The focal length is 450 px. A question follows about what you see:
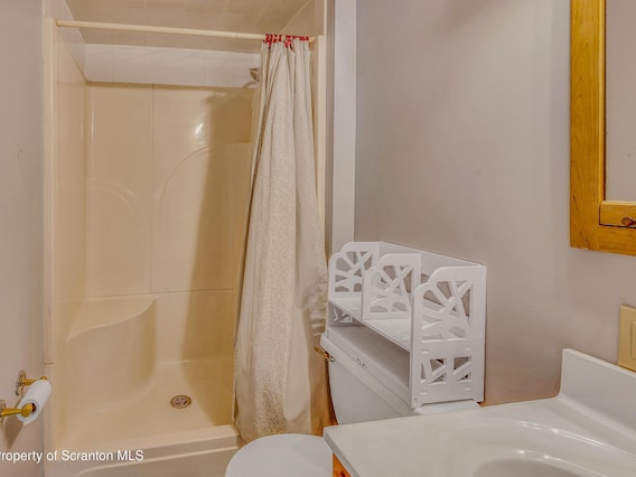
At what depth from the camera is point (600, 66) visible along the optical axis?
82 centimetres

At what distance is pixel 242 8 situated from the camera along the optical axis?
2181mm

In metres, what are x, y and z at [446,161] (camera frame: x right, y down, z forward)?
(0.36, -0.22, 1.29)

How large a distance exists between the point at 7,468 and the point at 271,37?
64.1 inches

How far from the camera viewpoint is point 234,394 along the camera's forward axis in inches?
72.4

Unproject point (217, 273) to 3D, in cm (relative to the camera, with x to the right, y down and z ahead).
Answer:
(-62, 22, 277)

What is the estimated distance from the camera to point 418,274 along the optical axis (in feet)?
4.46

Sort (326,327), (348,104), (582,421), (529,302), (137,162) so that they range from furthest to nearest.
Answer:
1. (137,162)
2. (348,104)
3. (326,327)
4. (529,302)
5. (582,421)

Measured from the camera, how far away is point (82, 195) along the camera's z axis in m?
2.35

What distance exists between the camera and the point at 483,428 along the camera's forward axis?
0.78 meters

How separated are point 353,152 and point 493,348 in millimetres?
1016

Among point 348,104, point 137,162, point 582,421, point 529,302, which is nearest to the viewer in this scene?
point 582,421

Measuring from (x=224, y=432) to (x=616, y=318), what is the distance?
4.82 ft

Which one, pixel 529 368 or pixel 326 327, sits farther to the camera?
pixel 326 327

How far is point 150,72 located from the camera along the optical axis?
8.43 ft

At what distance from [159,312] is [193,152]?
3.19 ft

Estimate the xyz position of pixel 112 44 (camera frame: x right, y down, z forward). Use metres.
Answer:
(-1.14, -1.08, 2.48)

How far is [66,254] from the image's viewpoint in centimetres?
190

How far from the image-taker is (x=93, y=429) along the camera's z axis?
1997 millimetres

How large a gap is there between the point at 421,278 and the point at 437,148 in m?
0.39

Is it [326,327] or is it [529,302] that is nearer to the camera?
[529,302]

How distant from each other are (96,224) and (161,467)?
1.43m

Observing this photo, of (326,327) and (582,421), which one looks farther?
(326,327)
